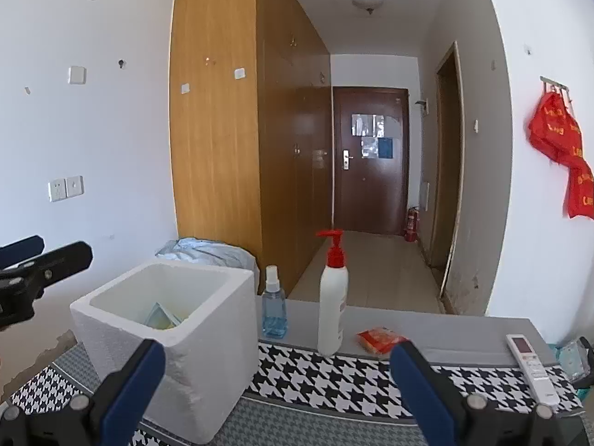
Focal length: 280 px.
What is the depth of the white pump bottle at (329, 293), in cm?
42.0
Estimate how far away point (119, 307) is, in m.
0.33
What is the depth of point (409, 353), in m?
0.09
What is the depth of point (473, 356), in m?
0.38
